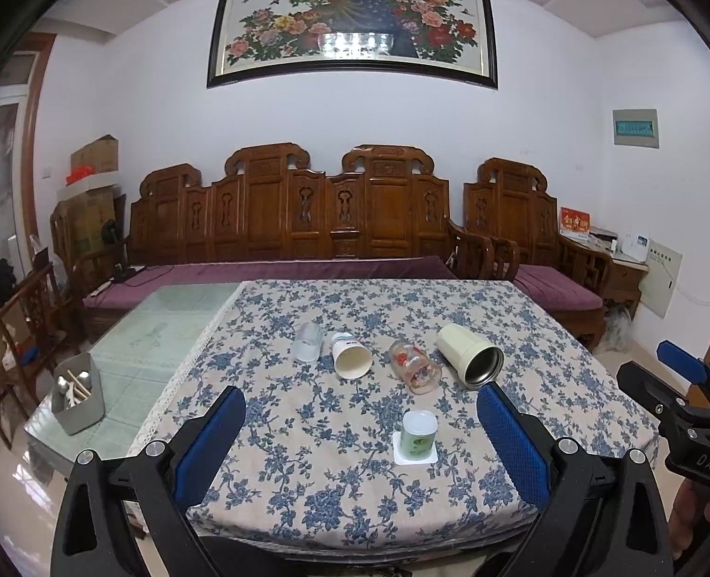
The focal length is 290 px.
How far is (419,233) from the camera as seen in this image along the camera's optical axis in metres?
1.597

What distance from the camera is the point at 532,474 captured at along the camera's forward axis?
0.197ft

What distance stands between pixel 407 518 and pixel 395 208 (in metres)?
1.512

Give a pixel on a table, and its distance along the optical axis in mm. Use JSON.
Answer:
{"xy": [574, 362], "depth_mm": 526}

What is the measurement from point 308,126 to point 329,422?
1.581 m

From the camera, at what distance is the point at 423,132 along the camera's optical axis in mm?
1484

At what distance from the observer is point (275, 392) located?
0.481 m

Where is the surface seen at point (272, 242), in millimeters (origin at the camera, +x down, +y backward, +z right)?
(-265, -1594, -474)

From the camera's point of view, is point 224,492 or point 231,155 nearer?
point 224,492

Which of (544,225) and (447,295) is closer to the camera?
(447,295)

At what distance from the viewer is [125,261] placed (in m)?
1.519

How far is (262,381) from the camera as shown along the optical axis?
19.81 inches

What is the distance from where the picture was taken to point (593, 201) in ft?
4.955

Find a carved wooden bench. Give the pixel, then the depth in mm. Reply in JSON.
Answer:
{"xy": [292, 212], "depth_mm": 1578}

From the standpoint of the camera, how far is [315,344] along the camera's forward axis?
0.564 meters

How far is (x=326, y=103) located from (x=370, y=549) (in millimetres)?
1839

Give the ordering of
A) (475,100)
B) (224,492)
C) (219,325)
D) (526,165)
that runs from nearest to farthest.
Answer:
(224,492) < (219,325) < (475,100) < (526,165)

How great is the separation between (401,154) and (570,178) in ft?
4.032

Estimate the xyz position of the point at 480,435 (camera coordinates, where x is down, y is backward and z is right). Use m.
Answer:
(0.229, -0.380, 0.197)
